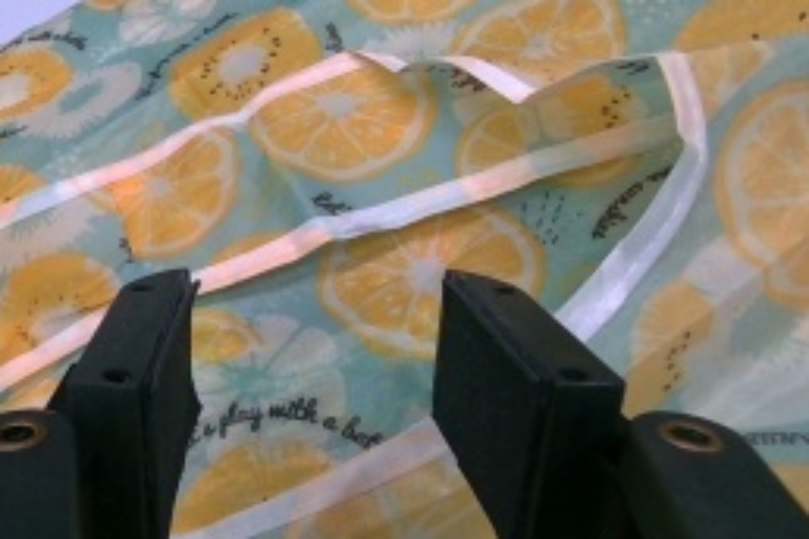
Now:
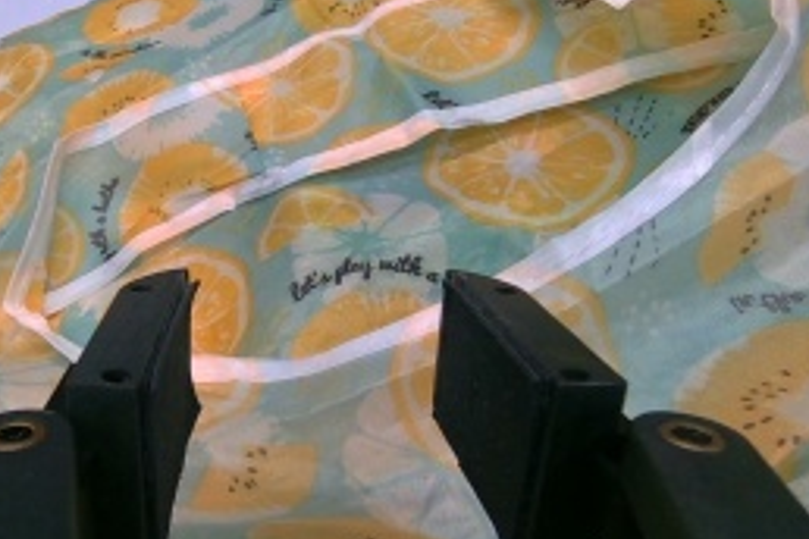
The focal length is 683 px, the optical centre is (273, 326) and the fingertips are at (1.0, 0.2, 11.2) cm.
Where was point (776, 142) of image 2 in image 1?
[691, 269]
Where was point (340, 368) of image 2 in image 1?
out of view
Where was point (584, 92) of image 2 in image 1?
[488, 190]
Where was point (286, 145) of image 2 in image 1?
[165, 258]
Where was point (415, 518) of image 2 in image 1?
out of view
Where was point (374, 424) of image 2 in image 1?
out of view
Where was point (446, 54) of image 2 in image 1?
[337, 148]
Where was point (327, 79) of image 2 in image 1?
[208, 179]
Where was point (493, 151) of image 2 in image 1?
[394, 260]
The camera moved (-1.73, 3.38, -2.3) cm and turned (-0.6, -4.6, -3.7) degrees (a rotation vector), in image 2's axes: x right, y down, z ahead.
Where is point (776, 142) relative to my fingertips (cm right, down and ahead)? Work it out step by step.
Same point in image 1: (691, 269)
Lens distortion: small
Corrected for the turn = (691, 269) rotated by (0.6, 4.6, 3.7) degrees = (774, 289)
Shift in y = 289 − 142 = 147 px
Pixels from centre = 289 − 326 = -37 px
Depth = (focal length × move down − pixels from centre × move ahead) / shift = (683 × 3.38 − (-37) × (-2.3)) / 147 = (2308.54 − 85.1) / 147 = 2223.44 / 147 = 15.1 cm
Right of the camera ≈ 11.3 cm
Down from the camera ≈ -4.1 cm
From the fingertips = (right, down, depth) − fingertips = (11.3, -4.1, 15.1) − (1.0, 0.2, 11.2) = (10.3, -4.3, 3.9) cm
Would the fingertips close on that exact spot? no
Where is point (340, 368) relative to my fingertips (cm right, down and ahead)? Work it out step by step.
Same point in image 1: out of view, so can't triangulate
Depth by eye ≈ 16.3 cm
Right of the camera = (x − centre x) × depth / focal length = (340 − 273) × 16.3 / 683 = 1.6 cm
Down from the camera = (y − centre y) × depth / focal length = (368 − 326) × 16.3 / 683 = 1.0 cm
From the fingertips = (right, down, depth) − fingertips = (1.6, 1.0, 16.3) − (1.0, 0.2, 11.2) = (0.6, 0.8, 5.1) cm
Would the fingertips close on that exact spot? no
